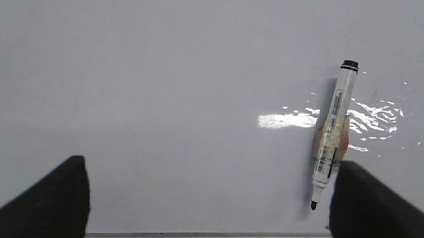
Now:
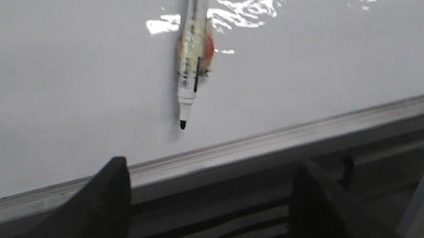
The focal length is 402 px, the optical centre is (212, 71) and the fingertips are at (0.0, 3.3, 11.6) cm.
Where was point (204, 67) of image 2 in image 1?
[339, 158]
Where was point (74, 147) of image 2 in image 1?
[219, 205]
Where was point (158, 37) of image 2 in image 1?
[300, 125]
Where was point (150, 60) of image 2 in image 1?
[291, 143]
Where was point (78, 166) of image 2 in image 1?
[220, 223]
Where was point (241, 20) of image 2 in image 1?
[375, 122]
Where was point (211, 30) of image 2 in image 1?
[348, 127]
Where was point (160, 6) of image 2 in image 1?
[306, 100]
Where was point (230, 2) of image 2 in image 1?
[367, 105]
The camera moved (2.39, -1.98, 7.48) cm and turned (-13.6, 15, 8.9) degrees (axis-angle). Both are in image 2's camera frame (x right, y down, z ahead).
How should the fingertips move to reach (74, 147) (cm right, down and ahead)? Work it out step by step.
Same point in image 1: (219, 205)
Lens distortion: small
With the camera's turn undone = (219, 205) rotated by (13.6, -15, -8.9) degrees = (127, 112)
Shift in x = 127 - 74 = 53 px
Pixels from centre = 127 - 212 = -85 px
Depth = (focal length * move right - pixels from centre * move ahead) / shift = (402 * 2.39 - (-85) * 7.48) / 53 = (960.78 - (-635.8)) / 53 = 1596.58 / 53 = 30.1 cm
Right of the camera = (x - centre x) * depth / focal length = (74 - 212) * 30.1 / 402 = -10.3 cm
Down from the camera = (y - centre y) * depth / focal length = (147 - 71) * 30.1 / 402 = 5.7 cm
From the fingertips = (right, down, depth) - fingertips = (-10.3, 5.7, 30.1) - (0.0, 3.3, 11.6) = (-10.3, 2.4, 18.5) cm
If I closed now, would that point be between the fingertips? no
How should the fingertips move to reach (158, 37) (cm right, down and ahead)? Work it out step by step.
Same point in image 1: (300, 125)
Lens distortion: small
With the camera's turn undone = (300, 125) rotated by (13.6, -15, -8.9) degrees = (193, 23)
Shift in x = 193 - 158 = 35 px
Pixels from centre = 193 - 212 = -19 px
Depth = (focal length * move right - pixels from centre * move ahead) / shift = (402 * 2.39 - (-19) * 7.48) / 35 = (960.78 - (-142.12)) / 35 = 1102.9 / 35 = 31.5 cm
Right of the camera = (x - centre x) * depth / focal length = (158 - 212) * 31.5 / 402 = -4.2 cm
Down from the camera = (y - centre y) * depth / focal length = (37 - 71) * 31.5 / 402 = -2.7 cm
From the fingertips = (right, down, depth) - fingertips = (-4.2, -2.7, 31.5) - (0.0, 3.3, 11.6) = (-4.2, -6.0, 19.9) cm
If I closed now, would that point be between the fingertips? no
